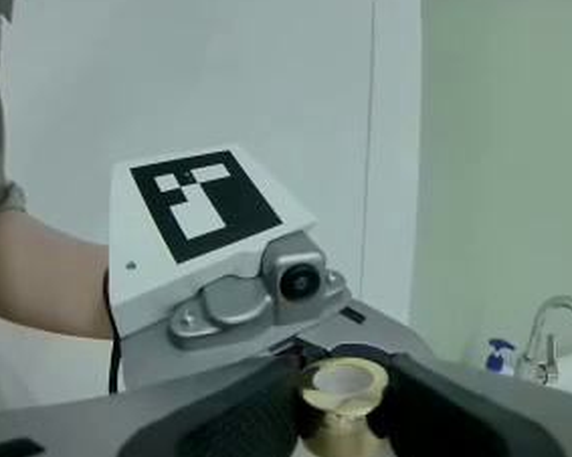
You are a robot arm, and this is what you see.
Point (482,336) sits 66.5 centimetres from the camera.
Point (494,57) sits 59.3 centimetres from the camera.
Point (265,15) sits 47.6 centimetres from the camera.
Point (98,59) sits 49.8 centimetres from the camera.
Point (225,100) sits 49.6 centimetres from the camera.
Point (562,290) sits 64.6 centimetres from the camera.
